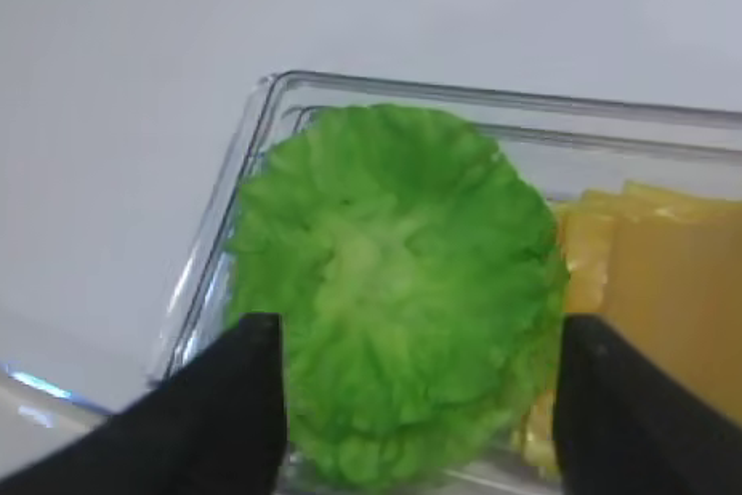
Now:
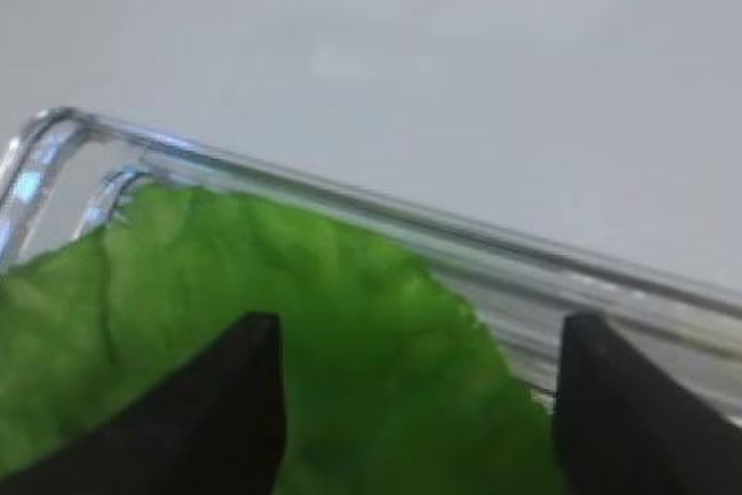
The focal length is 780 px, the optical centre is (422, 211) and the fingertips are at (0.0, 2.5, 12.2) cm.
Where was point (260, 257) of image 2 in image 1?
[389, 133]
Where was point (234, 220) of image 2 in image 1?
[375, 117]
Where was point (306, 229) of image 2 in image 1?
[416, 116]
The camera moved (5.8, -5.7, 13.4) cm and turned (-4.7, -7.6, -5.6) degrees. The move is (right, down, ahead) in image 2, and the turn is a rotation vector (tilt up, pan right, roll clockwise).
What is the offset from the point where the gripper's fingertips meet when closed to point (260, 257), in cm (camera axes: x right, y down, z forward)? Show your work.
Same point in image 1: (389, 133)
Lens distortion: small
With the camera's turn undone = (389, 133) rotated by (4.7, 7.6, 5.6) degrees = (504, 69)
Disparity in x = 504 - 260 = 244 px
Pixels from centre = 504 - 422 = 82 px
Depth = (focal length × move right - pixels from centre × move ahead) / disparity = (780 × 5.8 - 82 × 13.4) / 244 = (4524 - 1098.8) / 244 = 3425.2 / 244 = 14.0 cm
Right of the camera = (x - centre x) × depth / focal length = (260 - 422) × 14.0 / 780 = -2.9 cm
Down from the camera = (y - centre y) × depth / focal length = (257 - 211) × 14.0 / 780 = 0.8 cm
Offset = (right, down, depth) - fingertips = (-2.9, 0.8, 14.0) - (0.0, 2.5, 12.2) = (-2.9, -1.7, 1.8) cm
Would the fingertips close on that exact spot? no
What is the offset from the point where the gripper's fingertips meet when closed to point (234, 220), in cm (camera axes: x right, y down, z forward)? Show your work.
Same point in image 1: (375, 117)
Lens distortion: small
With the camera's turn undone = (375, 117) rotated by (4.7, 7.6, 5.6) degrees = (491, 52)
Disparity in x = 491 - 234 = 257 px
Pixels from centre = 491 - 422 = 69 px
Depth = (focal length × move right - pixels from centre × move ahead) / disparity = (780 × 5.8 - 69 × 13.4) / 257 = (4524 - 924.6) / 257 = 3599.4 / 257 = 14.0 cm
Right of the camera = (x - centre x) × depth / focal length = (234 - 422) × 14.0 / 780 = -3.4 cm
Down from the camera = (y - centre y) × depth / focal length = (220 - 211) × 14.0 / 780 = 0.2 cm
Offset = (right, down, depth) - fingertips = (-3.4, 0.2, 14.0) - (0.0, 2.5, 12.2) = (-3.4, -2.3, 1.8) cm
Would the fingertips close on that exact spot? no
